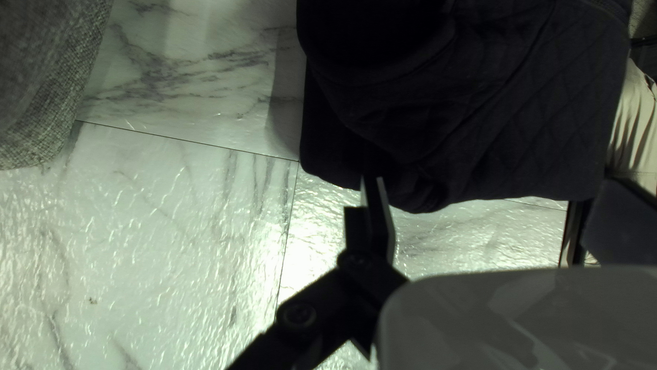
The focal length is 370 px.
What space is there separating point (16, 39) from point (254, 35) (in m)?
0.143

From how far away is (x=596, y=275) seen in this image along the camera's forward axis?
0.252 feet

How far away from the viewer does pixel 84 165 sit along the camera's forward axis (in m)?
0.201

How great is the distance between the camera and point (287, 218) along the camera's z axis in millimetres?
257

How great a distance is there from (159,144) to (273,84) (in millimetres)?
81

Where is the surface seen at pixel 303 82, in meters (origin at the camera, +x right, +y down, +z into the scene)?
(-0.019, -0.076, 0.252)

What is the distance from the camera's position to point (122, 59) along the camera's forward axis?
0.204 metres

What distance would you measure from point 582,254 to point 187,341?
402 mm

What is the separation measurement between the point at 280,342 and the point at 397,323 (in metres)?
0.033

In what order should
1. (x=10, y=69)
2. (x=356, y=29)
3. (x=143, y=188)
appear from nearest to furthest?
1. (x=10, y=69)
2. (x=356, y=29)
3. (x=143, y=188)

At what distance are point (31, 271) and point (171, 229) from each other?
0.070m

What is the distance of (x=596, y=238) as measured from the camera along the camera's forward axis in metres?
0.140

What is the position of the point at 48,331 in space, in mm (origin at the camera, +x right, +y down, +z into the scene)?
(-153, 75, 199)

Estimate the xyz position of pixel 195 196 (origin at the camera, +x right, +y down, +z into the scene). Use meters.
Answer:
(-0.083, 0.001, 0.228)

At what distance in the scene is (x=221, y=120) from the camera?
231 millimetres

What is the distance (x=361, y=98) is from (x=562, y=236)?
1.072 feet

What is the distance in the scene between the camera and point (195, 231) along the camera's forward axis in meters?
0.229

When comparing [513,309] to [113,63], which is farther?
[113,63]

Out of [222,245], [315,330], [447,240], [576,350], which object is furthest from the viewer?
[447,240]

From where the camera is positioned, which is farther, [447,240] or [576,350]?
[447,240]

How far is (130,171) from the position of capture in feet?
0.690

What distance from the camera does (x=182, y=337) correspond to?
231 mm

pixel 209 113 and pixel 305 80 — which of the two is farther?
pixel 305 80
